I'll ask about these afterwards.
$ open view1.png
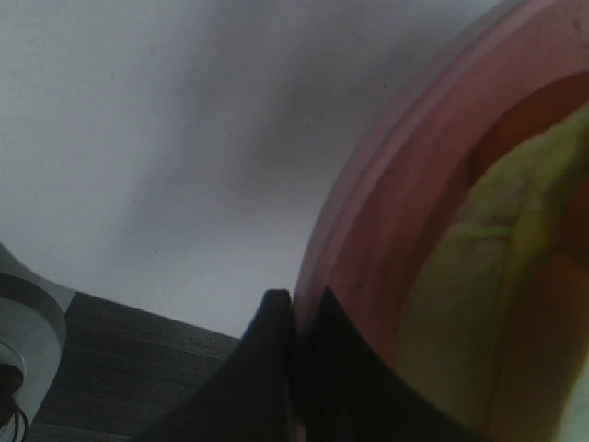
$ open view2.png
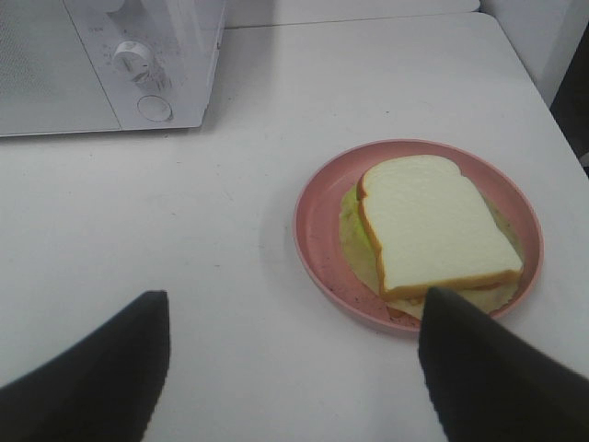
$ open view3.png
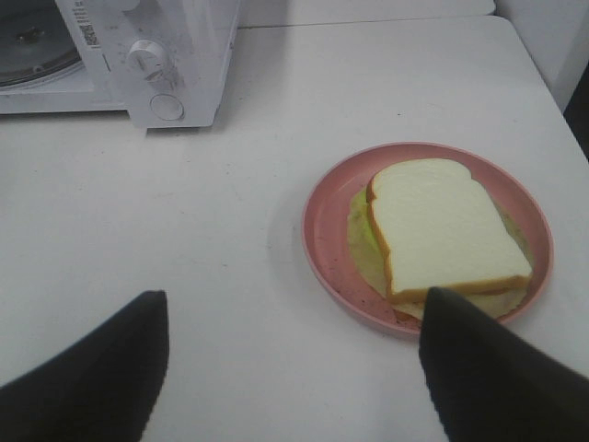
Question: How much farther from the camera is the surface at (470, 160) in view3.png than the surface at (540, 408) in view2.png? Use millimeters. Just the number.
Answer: 381

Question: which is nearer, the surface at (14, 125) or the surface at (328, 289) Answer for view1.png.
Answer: surface at (328, 289)

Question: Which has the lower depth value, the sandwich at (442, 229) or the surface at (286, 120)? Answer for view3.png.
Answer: sandwich at (442, 229)

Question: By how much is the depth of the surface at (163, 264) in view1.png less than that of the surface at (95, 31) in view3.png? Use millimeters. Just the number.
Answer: 217

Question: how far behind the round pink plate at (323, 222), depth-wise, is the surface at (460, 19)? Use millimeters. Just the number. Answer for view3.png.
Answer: 233

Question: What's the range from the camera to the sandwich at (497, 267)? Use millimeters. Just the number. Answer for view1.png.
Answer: 128

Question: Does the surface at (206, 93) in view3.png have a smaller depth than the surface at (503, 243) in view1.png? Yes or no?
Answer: no

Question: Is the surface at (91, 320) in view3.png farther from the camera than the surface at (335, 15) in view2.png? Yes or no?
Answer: no

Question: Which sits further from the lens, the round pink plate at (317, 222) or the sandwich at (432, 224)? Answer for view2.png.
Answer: round pink plate

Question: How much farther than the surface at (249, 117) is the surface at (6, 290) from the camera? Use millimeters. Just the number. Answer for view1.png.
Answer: 227

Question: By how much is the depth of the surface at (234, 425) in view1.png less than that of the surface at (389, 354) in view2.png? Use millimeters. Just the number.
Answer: 300

